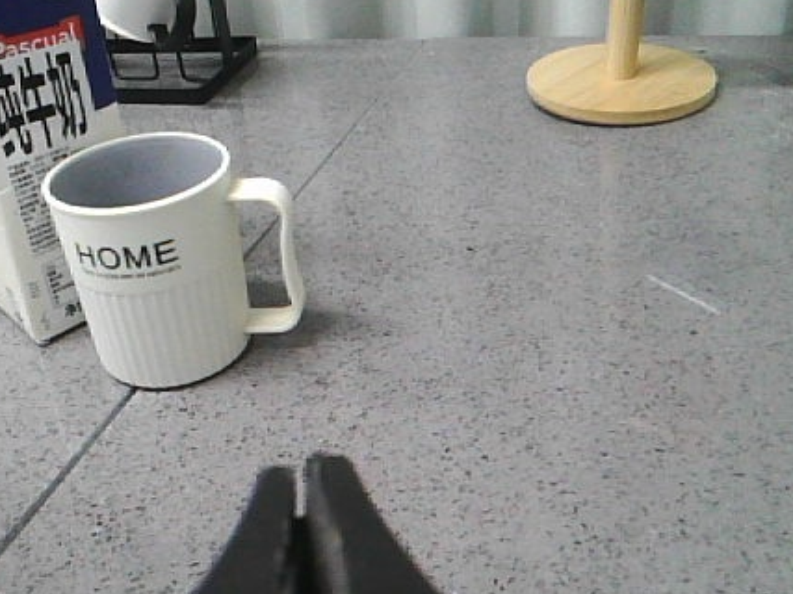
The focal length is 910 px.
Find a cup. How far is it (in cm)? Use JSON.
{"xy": [143, 231], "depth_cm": 35.3}
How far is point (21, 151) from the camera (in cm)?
41.4
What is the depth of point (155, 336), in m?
0.386
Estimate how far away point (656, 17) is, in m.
0.705
